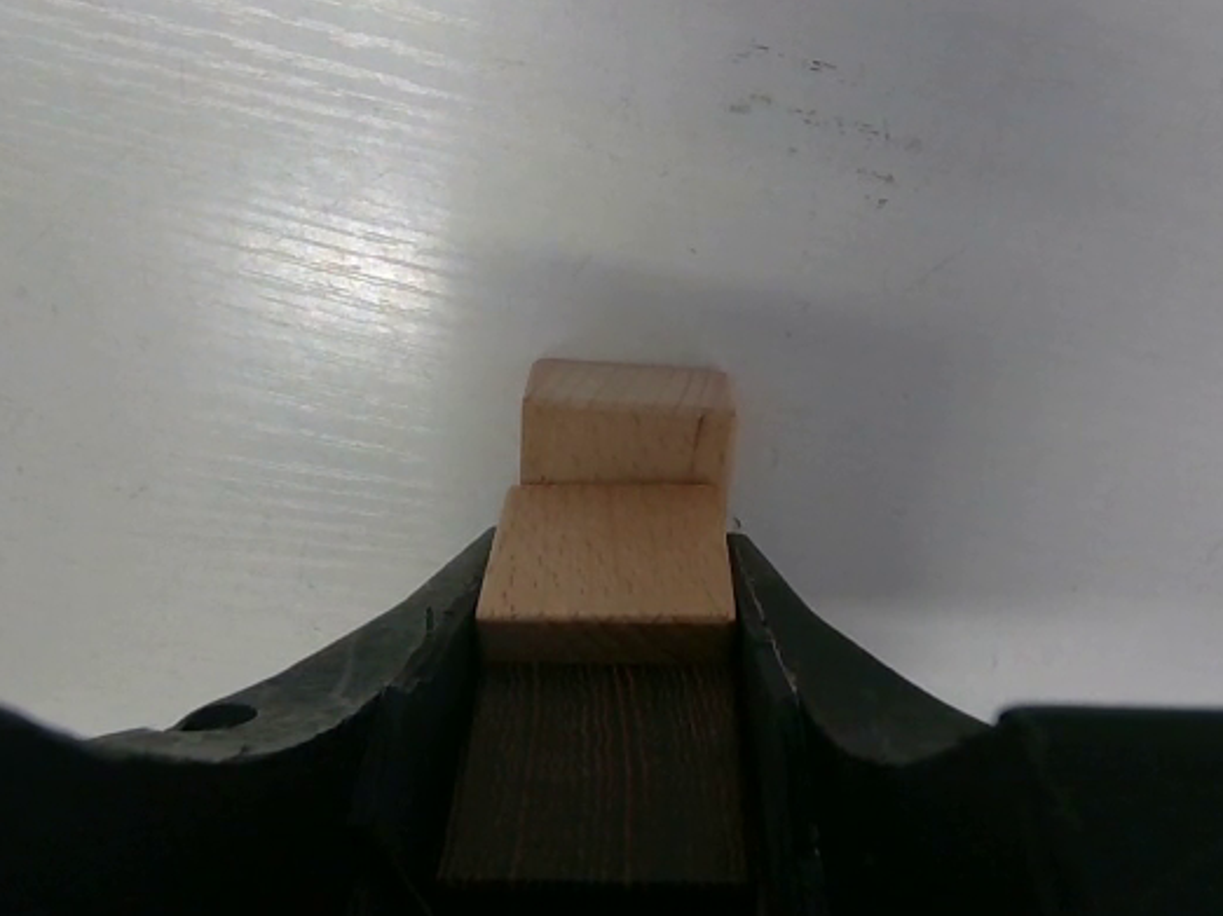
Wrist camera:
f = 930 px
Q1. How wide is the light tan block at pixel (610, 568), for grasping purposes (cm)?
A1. 3.0 centimeters

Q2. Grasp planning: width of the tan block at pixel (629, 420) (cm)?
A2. 1.8 centimeters

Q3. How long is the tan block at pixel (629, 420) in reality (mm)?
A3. 30 millimeters

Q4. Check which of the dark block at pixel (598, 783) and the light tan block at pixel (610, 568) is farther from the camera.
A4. the light tan block

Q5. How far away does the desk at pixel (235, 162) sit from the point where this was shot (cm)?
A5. 12.3 centimeters

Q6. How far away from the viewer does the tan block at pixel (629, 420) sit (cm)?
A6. 12.9 centimeters

